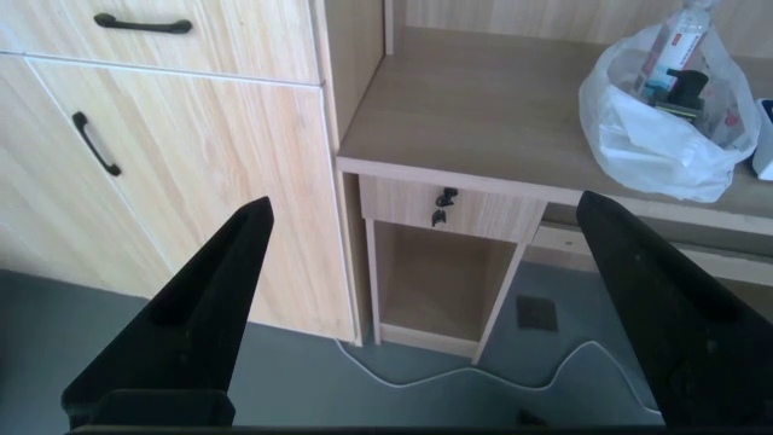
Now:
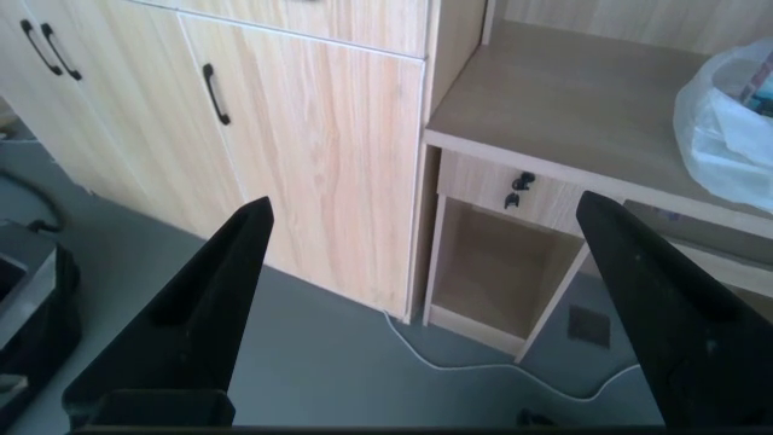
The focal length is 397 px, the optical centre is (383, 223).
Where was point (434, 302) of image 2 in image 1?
[383, 321]
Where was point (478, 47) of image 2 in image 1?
[383, 58]
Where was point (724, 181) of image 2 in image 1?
[633, 174]
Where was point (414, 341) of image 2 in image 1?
[370, 363]
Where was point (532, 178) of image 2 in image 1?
[454, 192]
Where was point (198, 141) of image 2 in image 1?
[89, 196]
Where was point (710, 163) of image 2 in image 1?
[619, 158]
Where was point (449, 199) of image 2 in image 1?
[377, 222]
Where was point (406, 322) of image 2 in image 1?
[358, 344]
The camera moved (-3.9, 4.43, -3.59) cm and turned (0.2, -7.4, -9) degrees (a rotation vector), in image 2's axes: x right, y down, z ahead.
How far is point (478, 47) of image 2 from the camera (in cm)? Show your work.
Same point in image 1: (383, 58)
Lens distortion: small
With the camera's turn undone = (383, 58) rotated by (-0.2, 7.4, 9) degrees = (460, 64)
Parallax in x = 460 - 478 = -18 px
Pixels from centre = 460 - 383 = 77 px
Depth = (focal length * move right - pixels from centre * move ahead) / parallax = (397 * (-3.9) - 77 * (-3.59)) / (-18) = (-1548.3 - (-276.43)) / (-18) = -1271.87 / (-18) = 70.7 cm
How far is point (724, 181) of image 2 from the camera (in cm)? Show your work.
Same point in image 1: (633, 174)
Lens distortion: small
With the camera's turn undone = (633, 174) rotated by (-0.2, 7.4, 9) degrees = (716, 219)
Parallax in y = 219 - 181 = 38 px
Pixels from centre = 219 - 223 = -4 px
Depth = (focal length * move down - pixels from centre * move ahead) / parallax = (397 * 4.43 - (-4) * (-3.59)) / 38 = (1758.71 - 14.36) / 38 = 1744.35 / 38 = 45.9 cm
